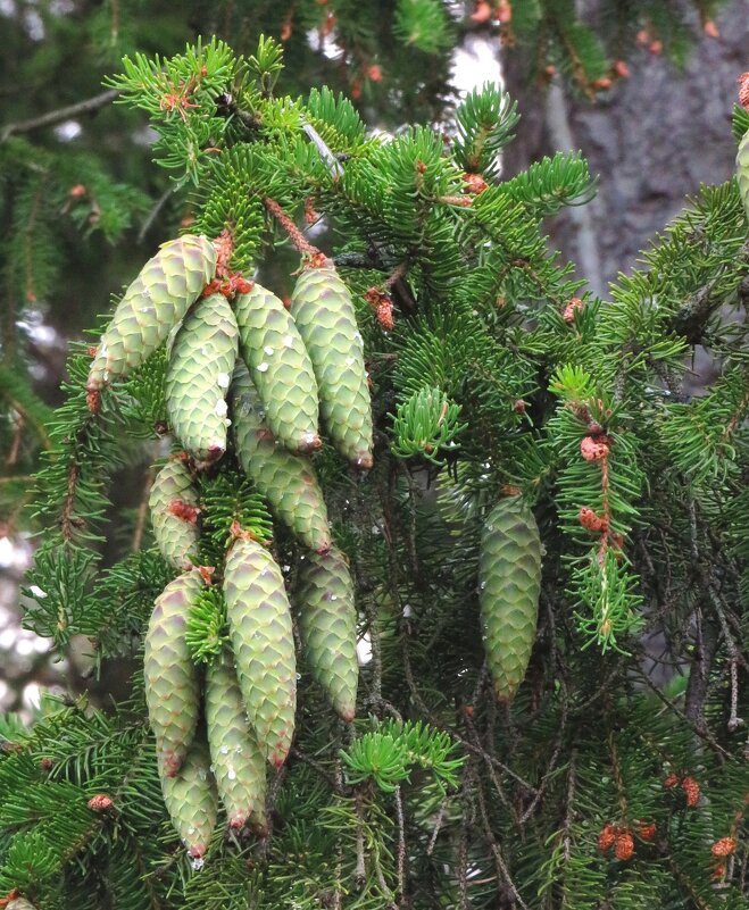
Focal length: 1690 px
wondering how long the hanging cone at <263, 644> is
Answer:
Somewhere around 0.107 m.
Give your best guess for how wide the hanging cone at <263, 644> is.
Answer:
Around 0.028 m, I'd say.
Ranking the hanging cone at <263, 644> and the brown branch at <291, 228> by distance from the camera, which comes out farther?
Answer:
My answer is the brown branch.
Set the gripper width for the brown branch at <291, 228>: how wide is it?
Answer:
Best guess: 0.007 m.
